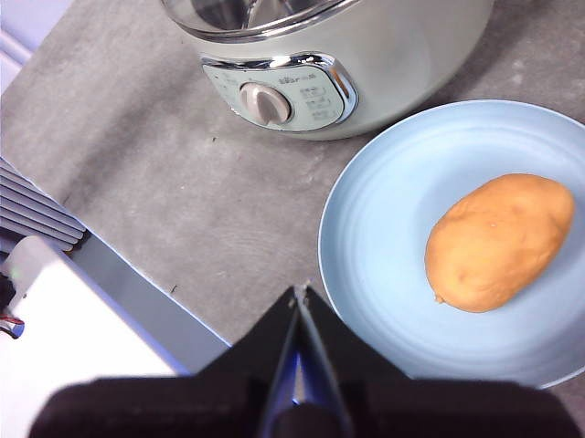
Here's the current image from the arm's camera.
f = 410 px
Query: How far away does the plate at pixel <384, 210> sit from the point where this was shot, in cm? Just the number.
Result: 31.8
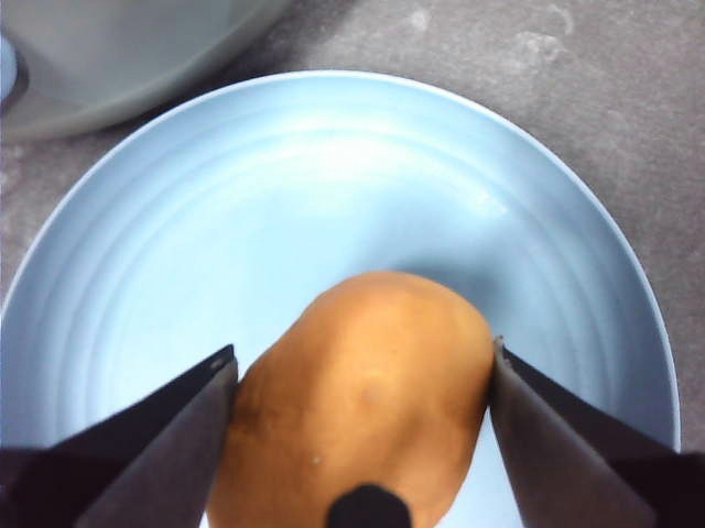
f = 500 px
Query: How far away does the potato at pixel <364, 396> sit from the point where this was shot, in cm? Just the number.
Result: 9.9
